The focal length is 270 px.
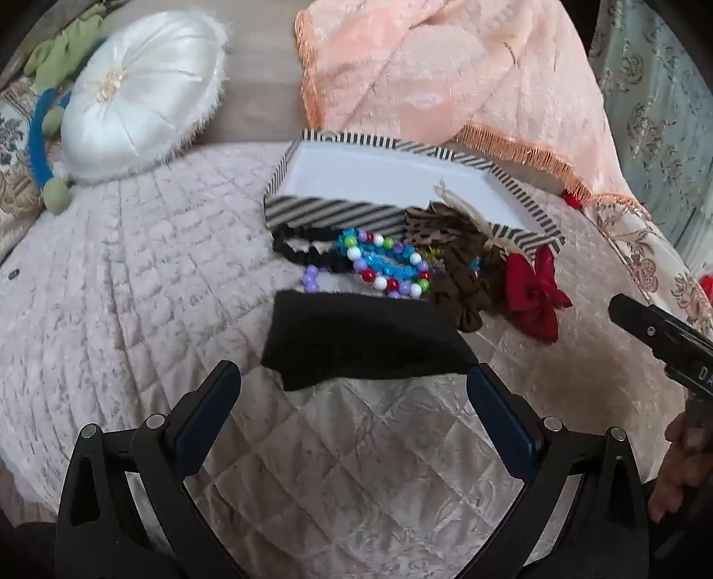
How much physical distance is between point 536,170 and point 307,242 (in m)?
0.58

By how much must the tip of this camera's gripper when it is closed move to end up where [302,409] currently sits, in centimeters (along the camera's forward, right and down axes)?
(0.3, -2.6, 2.7)

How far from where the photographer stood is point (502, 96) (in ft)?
1.22

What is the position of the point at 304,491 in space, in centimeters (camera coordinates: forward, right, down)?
(10.6, -2.3, 9.7)

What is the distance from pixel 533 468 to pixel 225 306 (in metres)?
0.19

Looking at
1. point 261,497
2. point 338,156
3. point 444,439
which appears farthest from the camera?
point 338,156

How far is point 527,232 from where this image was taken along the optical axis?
236 mm

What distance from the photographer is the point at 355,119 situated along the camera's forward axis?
440mm

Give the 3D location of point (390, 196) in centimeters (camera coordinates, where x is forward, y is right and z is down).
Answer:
(30.8, 4.4, -11.3)

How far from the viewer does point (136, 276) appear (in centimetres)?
18.1

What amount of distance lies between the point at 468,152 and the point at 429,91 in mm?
147

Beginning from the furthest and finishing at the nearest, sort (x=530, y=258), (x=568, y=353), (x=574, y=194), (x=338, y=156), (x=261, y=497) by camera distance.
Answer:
(x=574, y=194) → (x=338, y=156) → (x=530, y=258) → (x=568, y=353) → (x=261, y=497)

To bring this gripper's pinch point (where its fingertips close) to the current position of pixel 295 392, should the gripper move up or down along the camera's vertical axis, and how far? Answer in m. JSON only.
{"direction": "down", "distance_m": 0.019}

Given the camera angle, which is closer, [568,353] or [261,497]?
[261,497]

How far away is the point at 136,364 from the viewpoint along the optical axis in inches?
5.12

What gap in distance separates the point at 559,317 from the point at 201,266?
0.33m

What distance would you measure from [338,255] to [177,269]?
0.447 feet

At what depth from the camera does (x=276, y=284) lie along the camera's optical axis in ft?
0.64

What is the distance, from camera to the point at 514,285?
0.18 metres

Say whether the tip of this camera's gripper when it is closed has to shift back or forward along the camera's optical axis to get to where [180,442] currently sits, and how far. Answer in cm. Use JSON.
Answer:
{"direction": "back", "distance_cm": 7.2}

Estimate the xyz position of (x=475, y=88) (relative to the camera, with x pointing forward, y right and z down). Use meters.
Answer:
(0.363, 0.223, -0.371)

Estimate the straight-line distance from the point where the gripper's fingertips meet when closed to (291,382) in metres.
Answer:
0.04

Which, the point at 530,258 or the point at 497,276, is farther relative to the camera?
the point at 530,258

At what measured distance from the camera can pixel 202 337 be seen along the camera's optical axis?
0.15 meters

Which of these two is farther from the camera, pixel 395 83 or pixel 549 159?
pixel 549 159

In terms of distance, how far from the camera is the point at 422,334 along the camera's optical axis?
120mm

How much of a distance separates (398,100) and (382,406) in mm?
494
